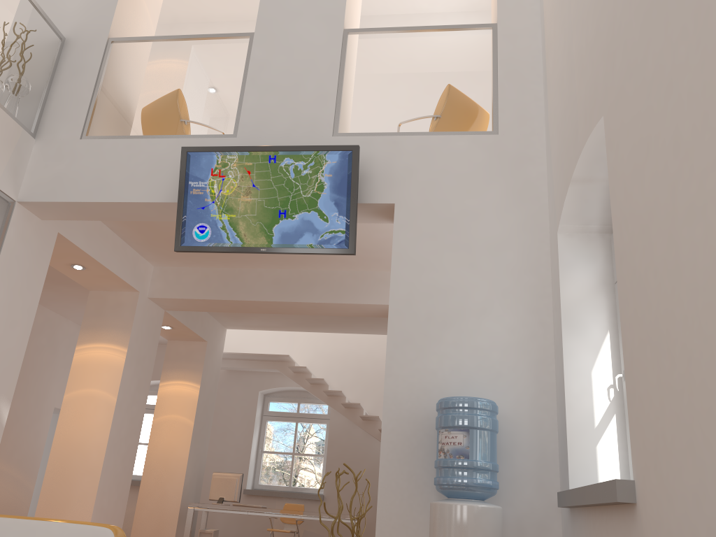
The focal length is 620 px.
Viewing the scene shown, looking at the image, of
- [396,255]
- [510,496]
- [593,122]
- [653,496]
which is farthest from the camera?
[396,255]

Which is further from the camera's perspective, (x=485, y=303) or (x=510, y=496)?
(x=485, y=303)

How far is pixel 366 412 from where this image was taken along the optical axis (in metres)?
10.2

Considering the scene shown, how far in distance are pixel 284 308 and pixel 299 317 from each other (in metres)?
1.75

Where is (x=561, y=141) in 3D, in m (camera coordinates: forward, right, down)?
(4.03, 1.32, -0.82)

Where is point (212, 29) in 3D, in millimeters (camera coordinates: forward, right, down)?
(8585, -2018, -3316)

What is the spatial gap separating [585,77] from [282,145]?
2495 mm

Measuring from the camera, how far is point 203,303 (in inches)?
293

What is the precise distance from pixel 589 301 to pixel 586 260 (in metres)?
0.28

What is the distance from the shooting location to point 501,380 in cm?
409

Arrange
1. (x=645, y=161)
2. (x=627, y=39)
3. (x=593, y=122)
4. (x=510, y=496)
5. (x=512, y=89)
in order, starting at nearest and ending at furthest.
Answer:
(x=645, y=161) < (x=627, y=39) < (x=593, y=122) < (x=510, y=496) < (x=512, y=89)

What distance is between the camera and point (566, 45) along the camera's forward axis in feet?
12.9

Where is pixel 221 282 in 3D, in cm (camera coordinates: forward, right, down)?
(735, -162, 17)

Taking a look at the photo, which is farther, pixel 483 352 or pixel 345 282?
pixel 345 282

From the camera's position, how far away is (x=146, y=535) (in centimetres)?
835

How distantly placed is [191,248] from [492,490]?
2727mm

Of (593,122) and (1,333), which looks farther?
(1,333)

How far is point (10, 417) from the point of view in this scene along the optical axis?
8.92 m

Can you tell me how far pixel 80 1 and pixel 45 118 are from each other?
4.35 ft

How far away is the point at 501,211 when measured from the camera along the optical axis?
179 inches

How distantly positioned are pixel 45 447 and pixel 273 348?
165 inches

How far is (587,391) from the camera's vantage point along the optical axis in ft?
12.1

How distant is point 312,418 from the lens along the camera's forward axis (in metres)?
10.9
